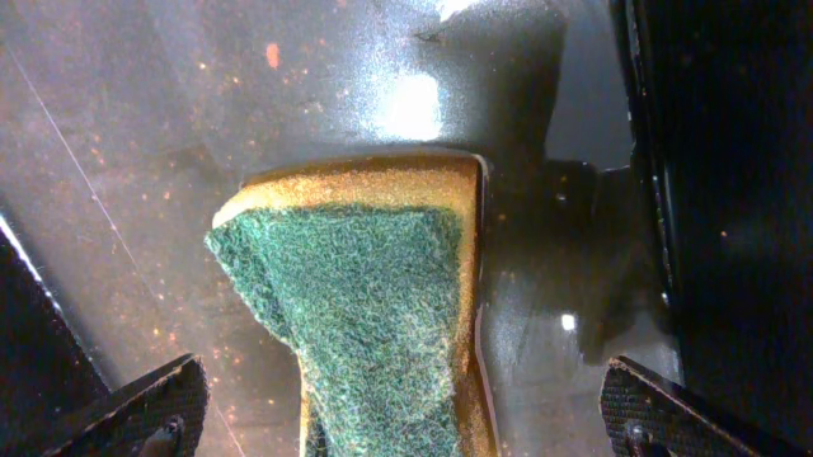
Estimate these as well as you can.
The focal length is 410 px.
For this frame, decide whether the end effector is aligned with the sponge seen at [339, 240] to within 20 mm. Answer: no
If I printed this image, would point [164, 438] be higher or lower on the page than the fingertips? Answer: lower
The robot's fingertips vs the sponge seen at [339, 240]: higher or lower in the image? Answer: lower
